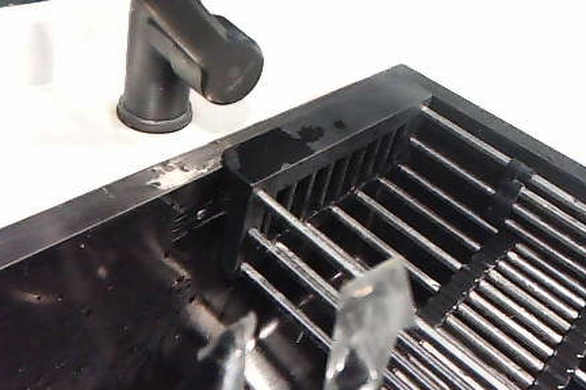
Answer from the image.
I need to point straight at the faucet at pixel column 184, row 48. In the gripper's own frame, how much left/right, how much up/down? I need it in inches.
left 2.9, down 1.7
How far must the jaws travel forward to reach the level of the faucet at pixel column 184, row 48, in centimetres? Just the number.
21.7
